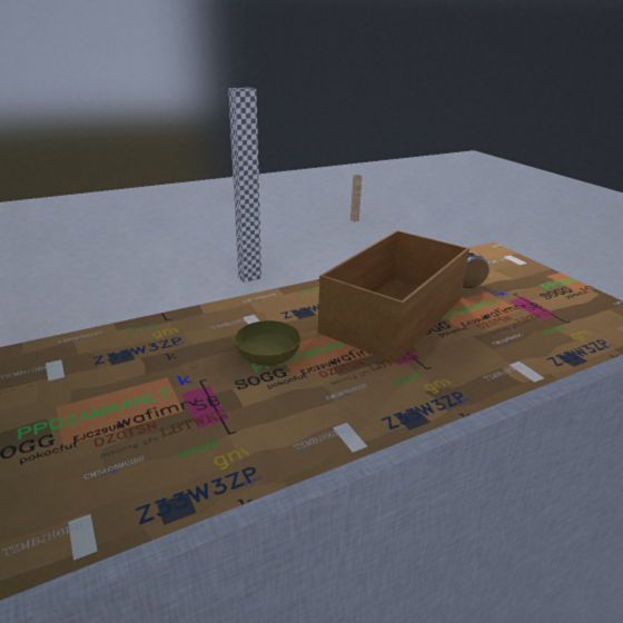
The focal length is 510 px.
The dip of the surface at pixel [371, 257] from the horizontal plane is 90 degrees.
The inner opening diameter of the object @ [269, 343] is 12.4 cm.
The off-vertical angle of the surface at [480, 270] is 0 degrees.
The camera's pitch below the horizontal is 29 degrees.
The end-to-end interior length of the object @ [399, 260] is 31.5 cm.
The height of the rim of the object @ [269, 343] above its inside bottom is 2.6 cm.
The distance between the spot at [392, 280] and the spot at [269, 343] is 40.9 cm.
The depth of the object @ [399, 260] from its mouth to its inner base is 12.6 cm.
